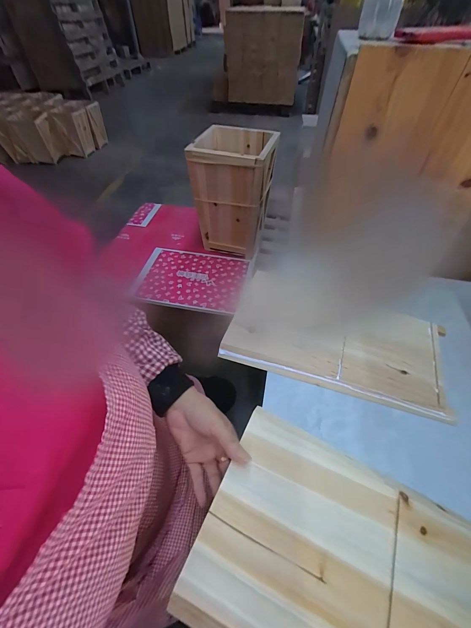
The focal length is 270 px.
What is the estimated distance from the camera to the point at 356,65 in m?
0.38

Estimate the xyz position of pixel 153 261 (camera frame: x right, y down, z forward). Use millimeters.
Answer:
(-329, -212, 1068)

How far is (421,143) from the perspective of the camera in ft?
1.43

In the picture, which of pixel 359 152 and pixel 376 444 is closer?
pixel 376 444

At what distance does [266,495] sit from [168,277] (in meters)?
0.82

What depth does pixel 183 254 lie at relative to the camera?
3.551 ft

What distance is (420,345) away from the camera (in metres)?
0.47

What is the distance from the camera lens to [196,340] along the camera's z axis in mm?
1061

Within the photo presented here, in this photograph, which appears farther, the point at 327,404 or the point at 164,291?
the point at 164,291

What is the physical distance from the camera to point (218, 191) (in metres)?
0.91

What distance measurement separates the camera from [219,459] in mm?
386

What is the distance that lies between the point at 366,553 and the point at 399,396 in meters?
0.21

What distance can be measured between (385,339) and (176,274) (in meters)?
0.76

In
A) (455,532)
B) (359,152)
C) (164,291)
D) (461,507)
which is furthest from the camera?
(164,291)

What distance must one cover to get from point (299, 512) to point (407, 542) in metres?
0.12

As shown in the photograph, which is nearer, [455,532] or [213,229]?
[455,532]

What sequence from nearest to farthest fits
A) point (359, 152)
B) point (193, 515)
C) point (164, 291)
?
point (193, 515), point (359, 152), point (164, 291)

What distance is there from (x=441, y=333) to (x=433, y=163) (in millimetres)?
301

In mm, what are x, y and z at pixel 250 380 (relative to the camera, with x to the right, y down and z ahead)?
(49, 213, 850)

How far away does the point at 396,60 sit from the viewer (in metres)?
0.37

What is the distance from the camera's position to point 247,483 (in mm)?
332

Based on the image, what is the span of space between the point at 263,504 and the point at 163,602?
0.706 feet

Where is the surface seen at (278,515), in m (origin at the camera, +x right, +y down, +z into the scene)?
(0.050, 0.237, 0.311)
